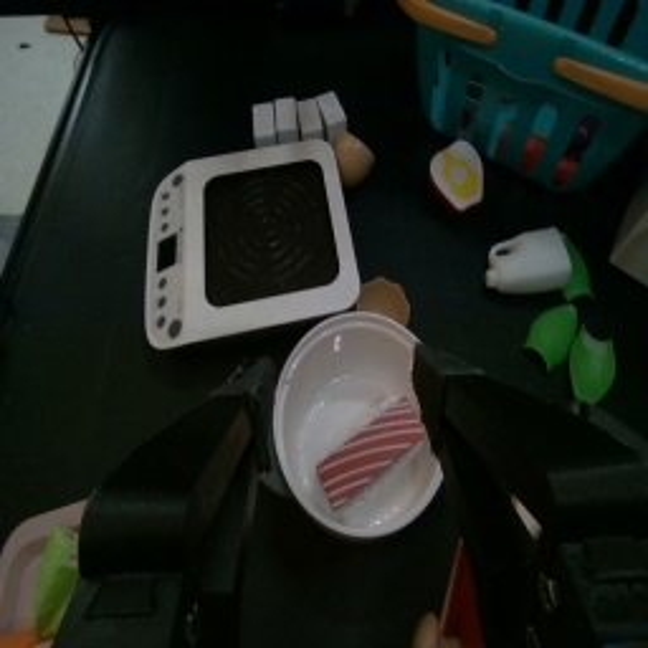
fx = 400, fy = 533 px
**Question:** Next: depth of pixel (155,148) minus depth of pixel (299,317). Report lengths in cm. Digits only.
**Answer:** 13.1

**Question:** Can you tell me which is farther away, pixel (267,522) or pixel (401,287)?
**Answer:** pixel (401,287)

**Question:** I need to know which is nearer the camera, pixel (406,408) or pixel (294,158).
**Answer:** pixel (406,408)

